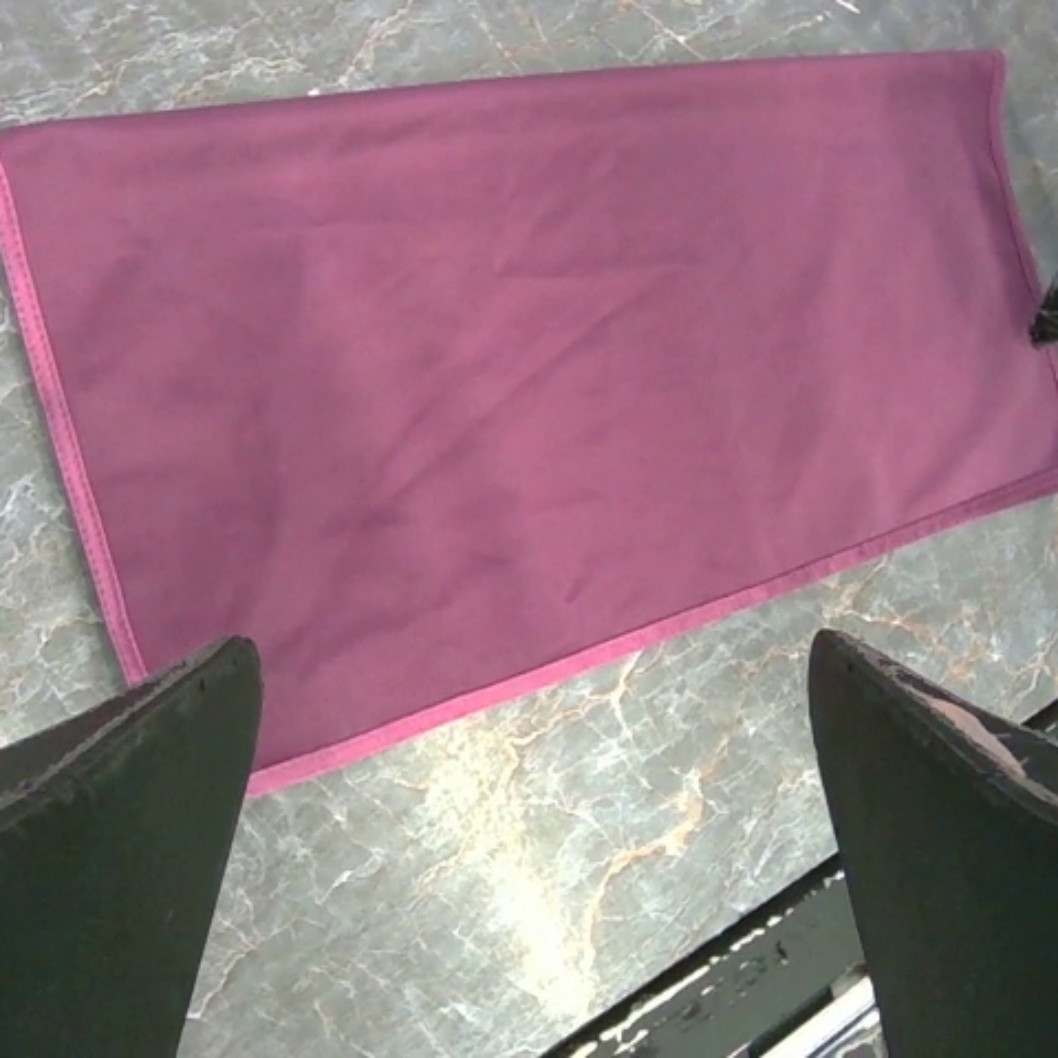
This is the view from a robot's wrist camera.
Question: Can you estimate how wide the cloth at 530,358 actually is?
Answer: About 24.0cm.

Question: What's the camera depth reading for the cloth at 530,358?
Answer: About 38.6cm.

